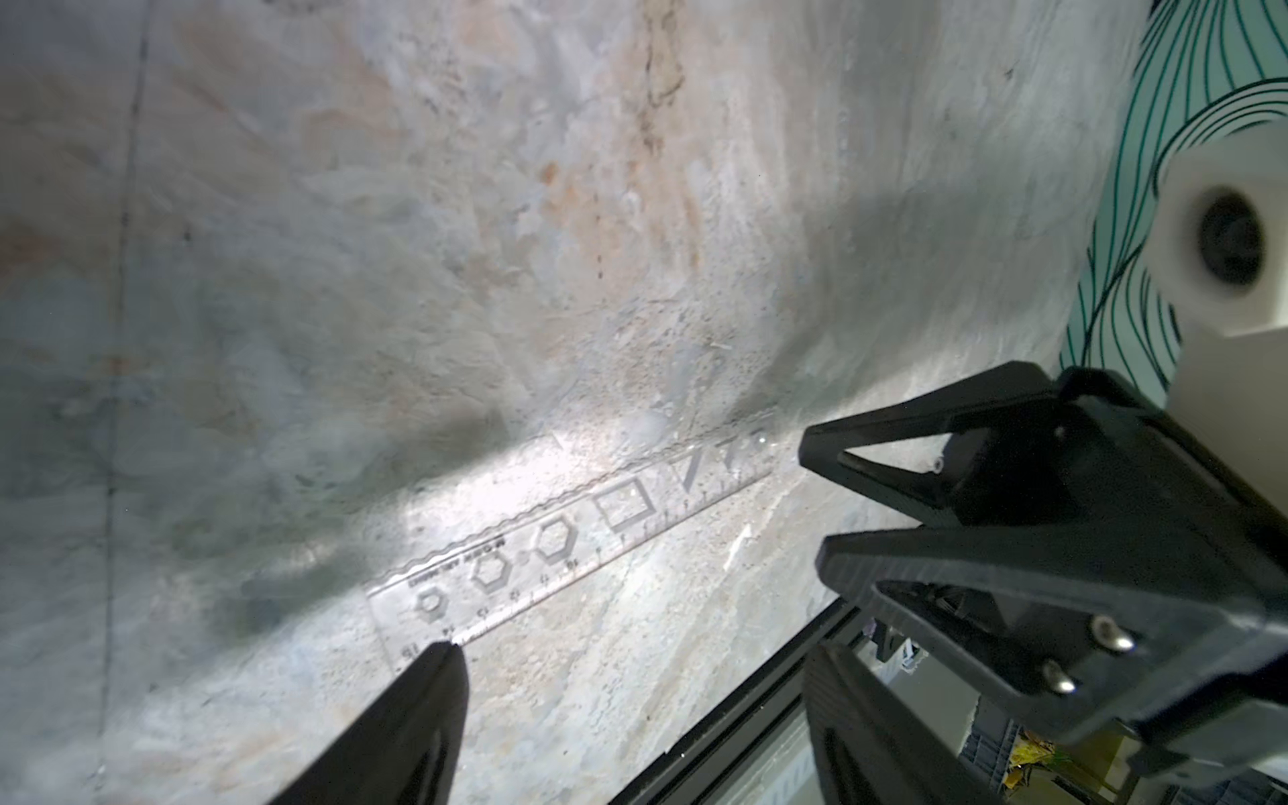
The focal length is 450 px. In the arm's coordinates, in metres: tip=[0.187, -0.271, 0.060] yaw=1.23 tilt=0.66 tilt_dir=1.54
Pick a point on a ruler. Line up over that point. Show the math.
Ruler: pixel (467, 588)
Where the gripper would land: (527, 544)
Gap right in the picture ≈ -0.019 m
Gap up in the picture ≈ -0.007 m
Picture right, in the arm's axes = (cos(yaw), sin(yaw)) = (cos(1.23), sin(1.23)) = (0.334, 0.942)
Picture up, in the arm's axes = (-sin(yaw), cos(yaw)) = (-0.942, 0.334)
Move = gap right × picture right + gap up × picture up = -0.019 × (0.334, 0.942) + (-0.007) × (-0.942, 0.334) = (0.000, -0.020) m
Goal = tip + move = (0.187, -0.271) + (0.000, -0.020) = (0.187, -0.291) m
Length of the move = √(0.000² + (-0.020)²) = 0.02000 m
Lined up to begin with (within 0.02 m)? 0.02000 ≥ 0.02, so no
